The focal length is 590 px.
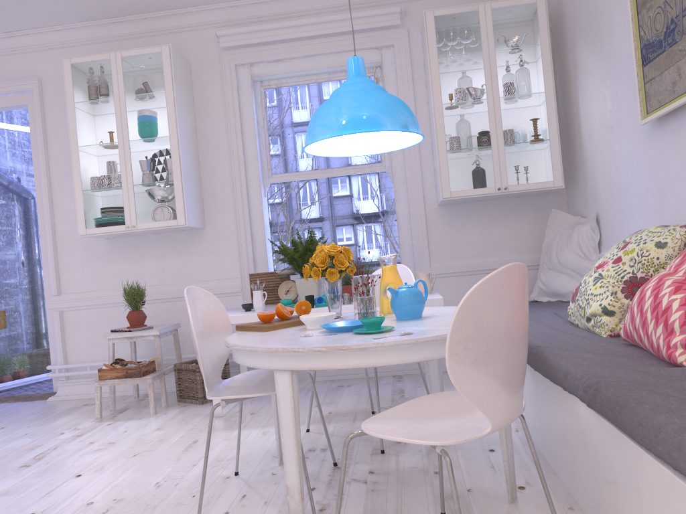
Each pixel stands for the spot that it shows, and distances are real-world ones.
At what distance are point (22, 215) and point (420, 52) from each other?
393 centimetres

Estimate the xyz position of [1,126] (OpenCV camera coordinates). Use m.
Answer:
(-3.14, -1.20, 5.46)

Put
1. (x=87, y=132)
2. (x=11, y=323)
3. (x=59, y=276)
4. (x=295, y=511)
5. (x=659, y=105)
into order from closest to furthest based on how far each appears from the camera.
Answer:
(x=295, y=511)
(x=659, y=105)
(x=87, y=132)
(x=59, y=276)
(x=11, y=323)

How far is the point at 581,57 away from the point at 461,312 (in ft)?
9.98

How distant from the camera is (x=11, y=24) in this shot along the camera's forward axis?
4561 millimetres

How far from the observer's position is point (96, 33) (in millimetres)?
4687

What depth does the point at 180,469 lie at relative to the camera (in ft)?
8.96

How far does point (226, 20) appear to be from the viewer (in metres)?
4.58

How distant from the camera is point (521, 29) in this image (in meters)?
4.00

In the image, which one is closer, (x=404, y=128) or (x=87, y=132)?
(x=404, y=128)

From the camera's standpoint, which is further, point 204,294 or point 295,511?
point 204,294

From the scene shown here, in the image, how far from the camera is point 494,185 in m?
4.02

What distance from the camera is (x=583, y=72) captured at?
375 cm

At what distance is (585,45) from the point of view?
367cm

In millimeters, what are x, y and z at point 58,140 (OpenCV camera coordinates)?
(-2265, -926, 4733)

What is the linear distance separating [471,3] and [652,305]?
3.27 meters

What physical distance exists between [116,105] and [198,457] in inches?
105

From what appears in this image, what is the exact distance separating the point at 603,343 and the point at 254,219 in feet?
9.77

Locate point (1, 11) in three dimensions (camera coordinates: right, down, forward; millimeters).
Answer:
(-2493, -1793, 4339)

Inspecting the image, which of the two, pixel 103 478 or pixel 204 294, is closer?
pixel 204 294

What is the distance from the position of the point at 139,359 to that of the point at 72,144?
5.51ft

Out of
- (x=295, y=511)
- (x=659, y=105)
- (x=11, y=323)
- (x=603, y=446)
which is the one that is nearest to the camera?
(x=603, y=446)

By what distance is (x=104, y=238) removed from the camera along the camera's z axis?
15.4 ft
